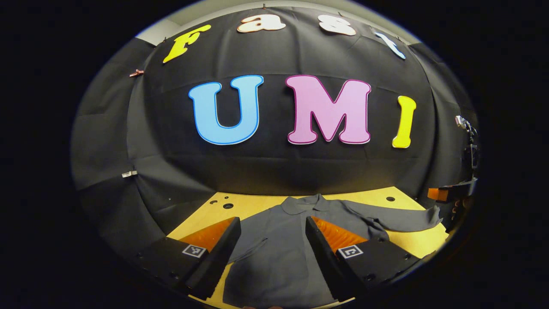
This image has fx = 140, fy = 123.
what is distance of the yellow wooden table at pixel (206, 219) to the camera
Report lengths in cm. Tell me briefly.
Depth: 47.9 centimeters.

How distant is the surface at (287, 55) from the yellow wooden table at pixel (206, 219) in cm? Tell me briefly.
roughly 82.8 centimeters

Give me the depth of the grey collared shirt at pixel (279, 240). Report lengths in cm. Answer in a sentence.
It's about 36.0 centimeters away.

Does the surface at (294, 88) appear closer to the camera than the surface at (205, 243) in this picture? Answer yes or no.
No

